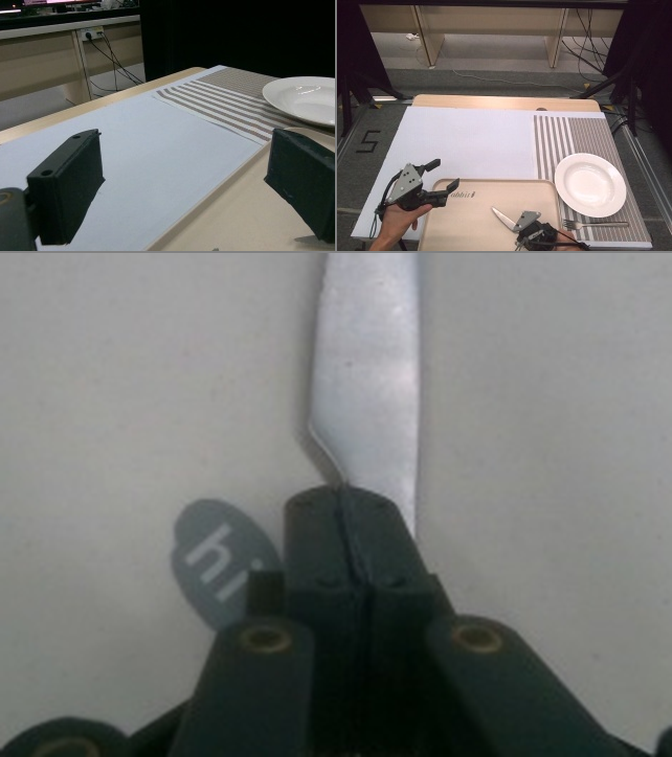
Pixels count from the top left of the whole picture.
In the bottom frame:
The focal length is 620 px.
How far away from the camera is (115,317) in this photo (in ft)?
0.38

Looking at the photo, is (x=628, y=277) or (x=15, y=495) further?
(x=628, y=277)

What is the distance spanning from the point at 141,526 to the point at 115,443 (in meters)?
0.02

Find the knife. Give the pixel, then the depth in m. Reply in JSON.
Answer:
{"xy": [375, 323], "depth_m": 0.123}

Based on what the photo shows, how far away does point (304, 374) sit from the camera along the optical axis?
0.12 metres

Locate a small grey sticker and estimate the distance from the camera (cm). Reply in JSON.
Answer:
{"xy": [219, 561], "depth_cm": 11.3}

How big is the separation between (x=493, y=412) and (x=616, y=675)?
55 millimetres

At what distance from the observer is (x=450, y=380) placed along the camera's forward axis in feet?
0.41

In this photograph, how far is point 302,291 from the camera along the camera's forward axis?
12.1 centimetres

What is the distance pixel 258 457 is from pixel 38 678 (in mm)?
56

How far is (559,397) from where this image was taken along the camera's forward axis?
0.420 feet

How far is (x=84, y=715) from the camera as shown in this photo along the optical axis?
10.7 centimetres

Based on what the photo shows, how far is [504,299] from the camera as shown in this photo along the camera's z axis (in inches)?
5.05

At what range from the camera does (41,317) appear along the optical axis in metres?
0.11

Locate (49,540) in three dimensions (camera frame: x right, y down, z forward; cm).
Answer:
(-5.2, 0.7, 10.9)

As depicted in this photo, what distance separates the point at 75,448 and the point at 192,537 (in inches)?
1.08

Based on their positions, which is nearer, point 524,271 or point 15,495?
point 15,495

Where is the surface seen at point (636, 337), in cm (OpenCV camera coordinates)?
(6.1, -3.4, 13.2)
